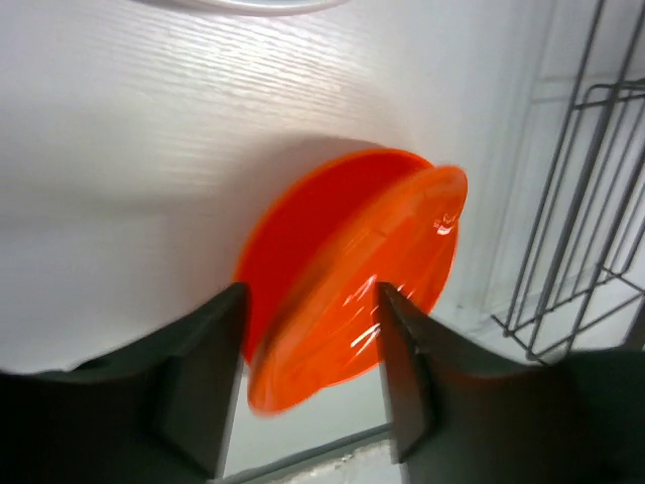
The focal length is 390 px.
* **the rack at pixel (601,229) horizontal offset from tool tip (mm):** right by 285
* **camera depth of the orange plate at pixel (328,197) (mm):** 185
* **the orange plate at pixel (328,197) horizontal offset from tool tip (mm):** right by 9
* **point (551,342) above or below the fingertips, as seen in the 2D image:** below
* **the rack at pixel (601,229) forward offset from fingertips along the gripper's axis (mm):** 169
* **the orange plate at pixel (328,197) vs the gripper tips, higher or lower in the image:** higher
